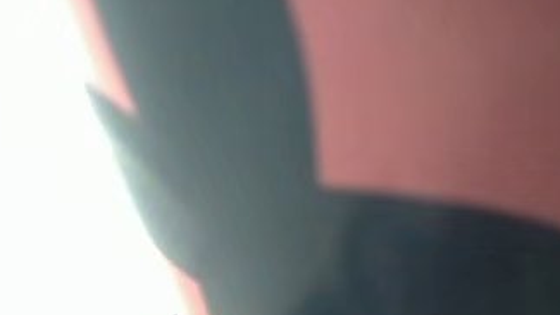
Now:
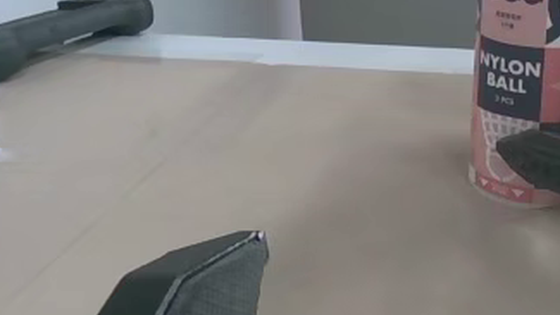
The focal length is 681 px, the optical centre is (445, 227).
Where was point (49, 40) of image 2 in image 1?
out of view
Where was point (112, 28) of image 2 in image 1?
out of view
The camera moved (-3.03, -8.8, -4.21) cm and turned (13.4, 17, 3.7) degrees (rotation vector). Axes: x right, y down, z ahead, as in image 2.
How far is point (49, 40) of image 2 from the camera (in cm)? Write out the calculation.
Same point in image 1: out of view, so can't triangulate
Depth ~ 61.6 cm
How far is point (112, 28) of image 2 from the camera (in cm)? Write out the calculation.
Same point in image 1: out of view, so can't triangulate
Depth ~ 69.8 cm
